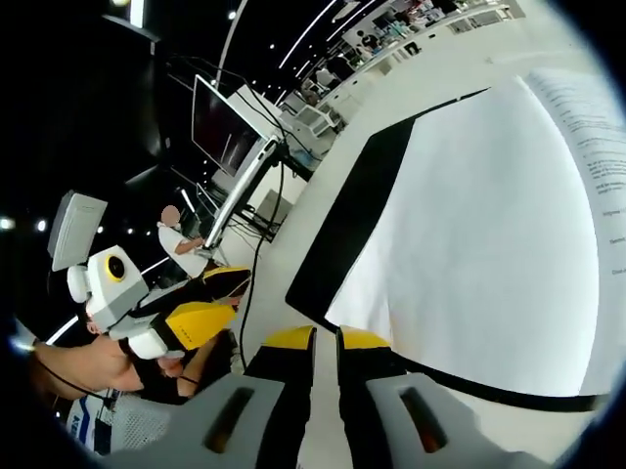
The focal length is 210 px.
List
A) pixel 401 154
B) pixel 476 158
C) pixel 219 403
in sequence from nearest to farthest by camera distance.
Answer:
1. pixel 219 403
2. pixel 476 158
3. pixel 401 154

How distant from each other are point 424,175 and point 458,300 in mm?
129

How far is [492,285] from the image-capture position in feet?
0.26

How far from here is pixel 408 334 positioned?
4.23 inches

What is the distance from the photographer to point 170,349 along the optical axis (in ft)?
0.34

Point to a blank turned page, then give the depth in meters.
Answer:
[489,225], 0.097 meters

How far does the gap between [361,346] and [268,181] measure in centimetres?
192.2

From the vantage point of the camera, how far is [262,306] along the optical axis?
29.7cm

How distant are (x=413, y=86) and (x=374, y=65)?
2376 millimetres

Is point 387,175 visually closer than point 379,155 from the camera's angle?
Yes

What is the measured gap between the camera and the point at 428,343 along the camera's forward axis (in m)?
0.09

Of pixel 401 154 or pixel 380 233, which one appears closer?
pixel 380 233

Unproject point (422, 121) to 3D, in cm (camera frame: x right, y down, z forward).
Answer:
(14.2, -16.6, 23.3)

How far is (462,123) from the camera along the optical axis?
16.1 cm

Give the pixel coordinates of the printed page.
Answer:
(587, 107)

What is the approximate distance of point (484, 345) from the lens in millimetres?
66

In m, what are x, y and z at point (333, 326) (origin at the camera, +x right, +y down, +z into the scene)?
(0.010, 0.076, 0.166)

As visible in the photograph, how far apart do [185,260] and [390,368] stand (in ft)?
7.62

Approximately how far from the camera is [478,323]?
0.07 m
